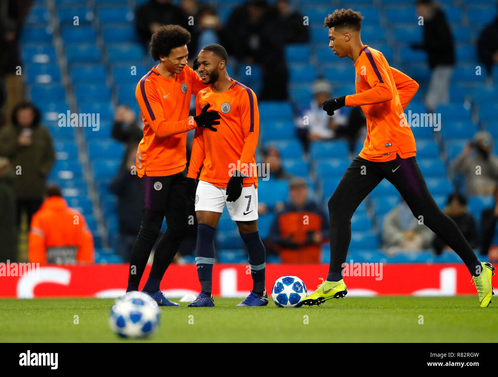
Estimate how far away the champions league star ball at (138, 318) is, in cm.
462.9
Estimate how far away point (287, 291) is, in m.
6.47
